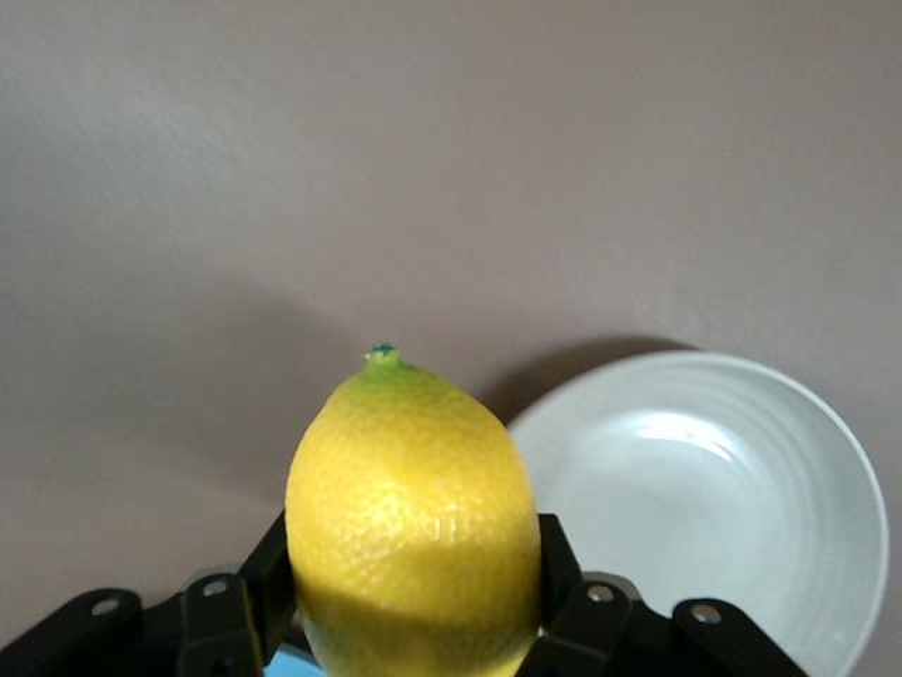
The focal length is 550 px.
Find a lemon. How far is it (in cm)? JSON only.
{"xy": [412, 522], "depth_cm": 11.5}
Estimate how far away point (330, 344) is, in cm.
22.7
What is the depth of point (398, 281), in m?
0.23
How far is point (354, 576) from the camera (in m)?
0.12
